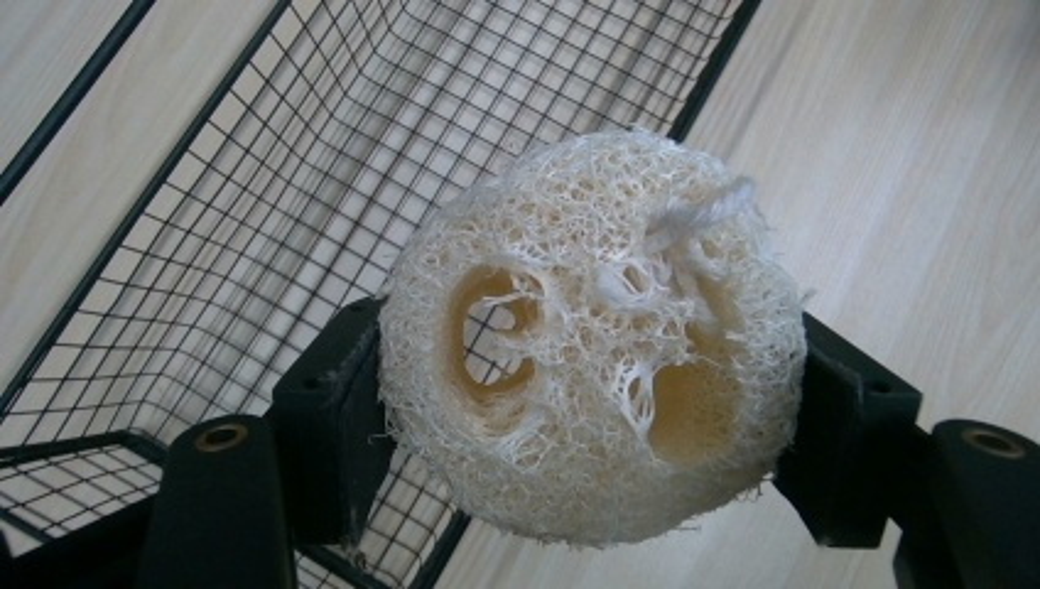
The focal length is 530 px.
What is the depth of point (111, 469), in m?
0.236
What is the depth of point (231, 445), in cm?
6.4
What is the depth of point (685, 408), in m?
0.080
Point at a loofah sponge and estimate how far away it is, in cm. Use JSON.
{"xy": [589, 337], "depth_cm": 7.5}
